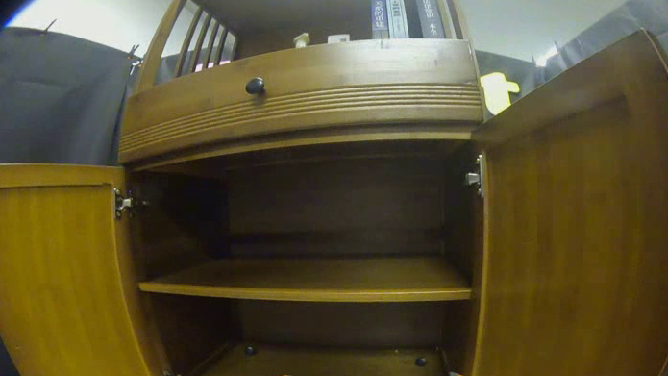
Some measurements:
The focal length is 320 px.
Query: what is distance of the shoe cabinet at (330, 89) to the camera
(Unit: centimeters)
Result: Close to 34.4cm.
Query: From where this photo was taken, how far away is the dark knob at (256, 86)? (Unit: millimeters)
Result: The camera is 351mm from the dark knob at (256, 86).
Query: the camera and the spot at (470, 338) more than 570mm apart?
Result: Nope.
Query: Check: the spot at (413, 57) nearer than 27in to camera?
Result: Yep.
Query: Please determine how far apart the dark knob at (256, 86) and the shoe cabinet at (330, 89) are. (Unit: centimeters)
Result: ~9.0cm
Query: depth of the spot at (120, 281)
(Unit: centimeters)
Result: Roughly 35.1cm from the viewpoint.
